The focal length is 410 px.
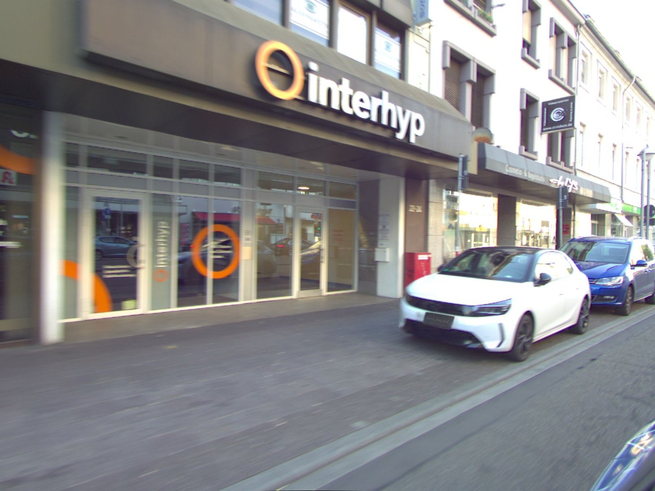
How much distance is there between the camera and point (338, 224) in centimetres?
1301

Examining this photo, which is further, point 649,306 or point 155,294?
point 649,306

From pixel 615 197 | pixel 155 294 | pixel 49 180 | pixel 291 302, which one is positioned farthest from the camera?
pixel 615 197

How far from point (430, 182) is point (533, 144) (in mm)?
7286

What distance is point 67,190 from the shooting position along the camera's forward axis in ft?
21.6

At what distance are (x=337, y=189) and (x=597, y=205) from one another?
13.8 meters

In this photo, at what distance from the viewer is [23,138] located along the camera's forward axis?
5.49m

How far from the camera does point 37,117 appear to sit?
5.04 m

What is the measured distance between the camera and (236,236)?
28.7ft

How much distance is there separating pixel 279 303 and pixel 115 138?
4.43m

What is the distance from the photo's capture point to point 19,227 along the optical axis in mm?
5435

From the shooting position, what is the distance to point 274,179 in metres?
10.4

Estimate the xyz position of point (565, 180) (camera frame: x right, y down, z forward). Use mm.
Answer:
(7807, -2050, 13623)

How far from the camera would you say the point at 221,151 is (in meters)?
7.50

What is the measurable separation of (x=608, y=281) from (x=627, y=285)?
1.04ft

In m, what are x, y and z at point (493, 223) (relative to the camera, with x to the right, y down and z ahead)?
(5.40, -0.69, 13.39)

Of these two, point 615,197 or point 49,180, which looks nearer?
point 49,180

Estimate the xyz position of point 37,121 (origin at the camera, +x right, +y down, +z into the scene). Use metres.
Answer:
(-3.69, -1.52, 5.03)

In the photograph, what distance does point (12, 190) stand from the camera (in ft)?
17.6

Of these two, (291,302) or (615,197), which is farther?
(615,197)

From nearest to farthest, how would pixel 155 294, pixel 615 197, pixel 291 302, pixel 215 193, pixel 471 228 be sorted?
1. pixel 155 294
2. pixel 215 193
3. pixel 291 302
4. pixel 471 228
5. pixel 615 197

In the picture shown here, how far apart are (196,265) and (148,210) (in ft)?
8.73

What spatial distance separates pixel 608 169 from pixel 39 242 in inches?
1016
